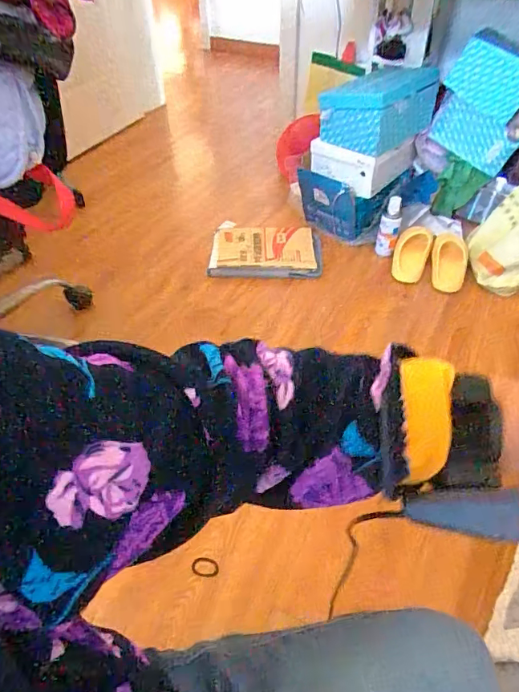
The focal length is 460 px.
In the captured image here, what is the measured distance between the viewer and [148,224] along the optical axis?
1.847m

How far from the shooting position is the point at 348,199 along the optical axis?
148.5 cm

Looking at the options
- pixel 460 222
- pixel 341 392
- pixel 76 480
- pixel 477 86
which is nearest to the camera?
pixel 76 480

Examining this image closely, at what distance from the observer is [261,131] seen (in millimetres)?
2365

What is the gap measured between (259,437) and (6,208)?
684mm

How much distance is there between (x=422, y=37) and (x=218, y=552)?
1.500 metres

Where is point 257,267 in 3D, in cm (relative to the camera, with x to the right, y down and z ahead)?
(0.2, -22.6, 142.7)

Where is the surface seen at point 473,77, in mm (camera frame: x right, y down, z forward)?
(598, -729, 1327)

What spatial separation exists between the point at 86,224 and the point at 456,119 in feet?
4.514

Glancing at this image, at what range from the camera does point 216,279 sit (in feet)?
4.747

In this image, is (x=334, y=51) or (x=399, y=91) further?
(x=334, y=51)

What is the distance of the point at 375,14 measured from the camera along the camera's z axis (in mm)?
1525

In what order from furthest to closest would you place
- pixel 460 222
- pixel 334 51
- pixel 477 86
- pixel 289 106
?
pixel 289 106
pixel 334 51
pixel 460 222
pixel 477 86

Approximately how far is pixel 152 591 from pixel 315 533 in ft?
0.955

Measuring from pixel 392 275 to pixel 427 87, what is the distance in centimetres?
51.4

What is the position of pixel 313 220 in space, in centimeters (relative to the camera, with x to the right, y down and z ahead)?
(18.4, -39.7, 155.2)

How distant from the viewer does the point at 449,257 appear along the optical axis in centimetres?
139.8

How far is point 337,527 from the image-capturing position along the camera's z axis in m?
0.765

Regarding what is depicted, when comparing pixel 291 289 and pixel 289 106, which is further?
pixel 289 106

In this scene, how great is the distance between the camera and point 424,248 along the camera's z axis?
4.655 feet

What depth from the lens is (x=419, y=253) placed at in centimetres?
141.8

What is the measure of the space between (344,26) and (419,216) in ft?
2.261

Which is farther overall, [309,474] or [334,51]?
[334,51]
